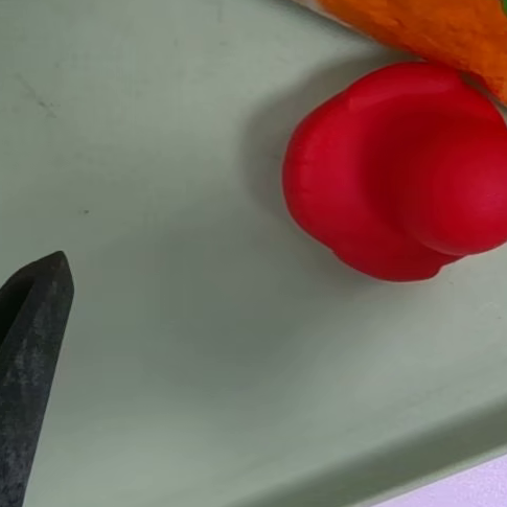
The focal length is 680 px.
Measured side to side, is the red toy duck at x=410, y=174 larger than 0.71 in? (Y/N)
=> Y
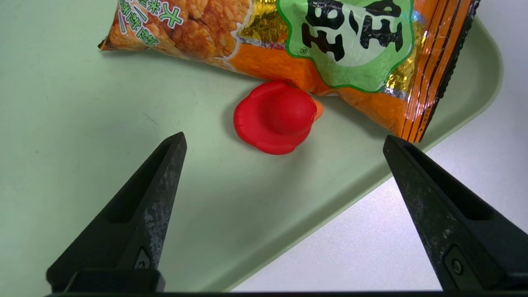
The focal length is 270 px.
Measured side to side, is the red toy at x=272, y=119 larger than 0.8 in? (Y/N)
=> Y
